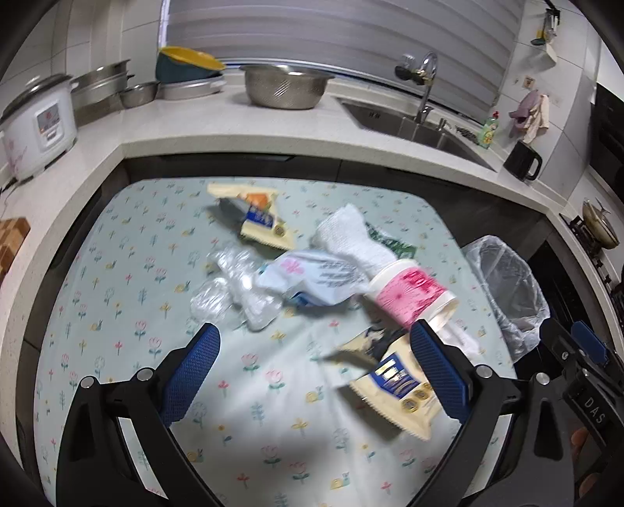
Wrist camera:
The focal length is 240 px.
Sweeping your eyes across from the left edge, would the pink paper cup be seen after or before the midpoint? After.
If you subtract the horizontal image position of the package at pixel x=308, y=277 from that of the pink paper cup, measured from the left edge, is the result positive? Yes.
